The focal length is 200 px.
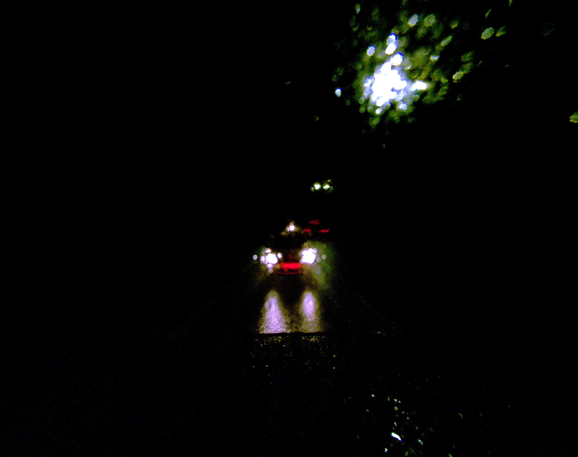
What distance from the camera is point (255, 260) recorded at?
11.3 meters

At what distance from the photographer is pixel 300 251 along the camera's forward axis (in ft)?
21.6

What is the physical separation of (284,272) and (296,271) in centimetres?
35

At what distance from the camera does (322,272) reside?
7684 mm

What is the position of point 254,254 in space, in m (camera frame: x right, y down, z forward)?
(-2.55, 1.67, 14.53)

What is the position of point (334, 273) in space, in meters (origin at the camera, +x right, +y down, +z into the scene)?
(1.62, 1.58, 7.45)

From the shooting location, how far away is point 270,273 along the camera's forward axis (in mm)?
6131

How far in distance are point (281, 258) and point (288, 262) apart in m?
0.25

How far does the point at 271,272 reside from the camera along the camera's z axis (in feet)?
20.2

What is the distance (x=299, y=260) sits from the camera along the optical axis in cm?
620

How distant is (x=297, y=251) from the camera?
266 inches

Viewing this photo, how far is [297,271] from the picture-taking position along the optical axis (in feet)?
19.9

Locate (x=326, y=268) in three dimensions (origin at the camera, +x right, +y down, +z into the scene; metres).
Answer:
(1.52, 1.58, 8.59)

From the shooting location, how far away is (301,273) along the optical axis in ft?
19.9
